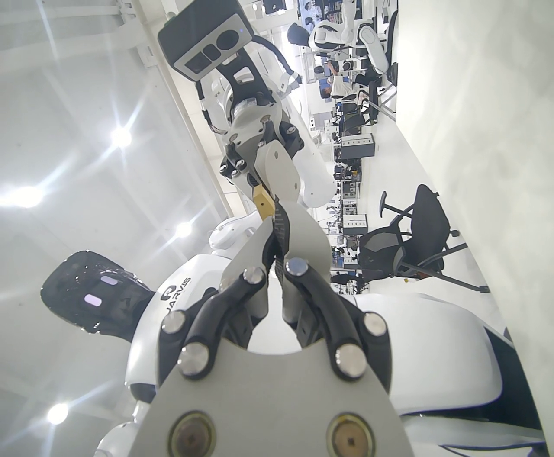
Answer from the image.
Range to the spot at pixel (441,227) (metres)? It's about 1.12 meters away.
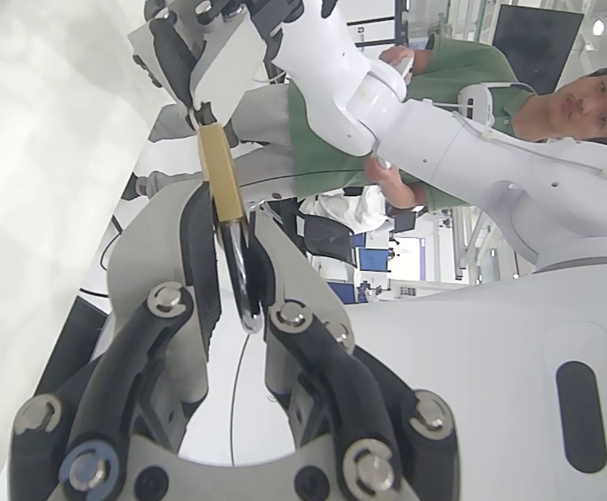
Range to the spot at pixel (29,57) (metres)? It's about 0.28 meters away.
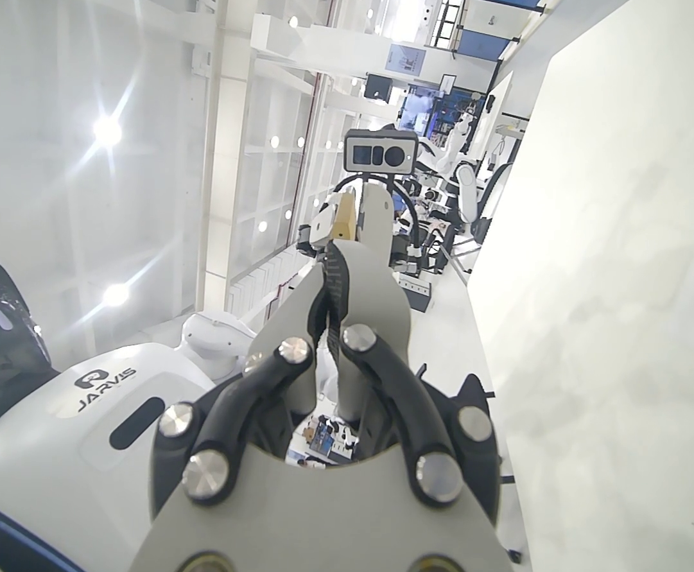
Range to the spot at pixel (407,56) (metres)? It's about 4.49 meters away.
